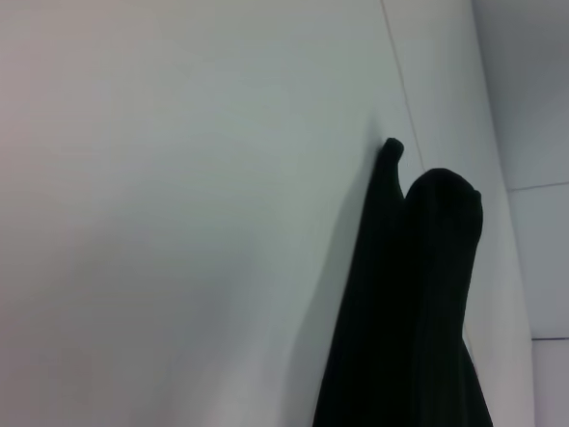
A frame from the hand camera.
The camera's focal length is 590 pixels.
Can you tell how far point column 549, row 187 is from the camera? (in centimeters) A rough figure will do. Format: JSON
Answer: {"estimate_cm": 106}
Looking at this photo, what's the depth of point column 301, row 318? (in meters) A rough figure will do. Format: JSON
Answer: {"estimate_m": 0.21}
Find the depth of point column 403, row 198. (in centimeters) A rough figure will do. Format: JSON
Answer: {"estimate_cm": 34}
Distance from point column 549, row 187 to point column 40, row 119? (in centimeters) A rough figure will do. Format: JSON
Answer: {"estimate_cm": 108}
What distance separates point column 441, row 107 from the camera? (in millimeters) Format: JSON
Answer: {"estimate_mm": 555}
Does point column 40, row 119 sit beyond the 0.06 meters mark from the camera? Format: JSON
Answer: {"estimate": true}
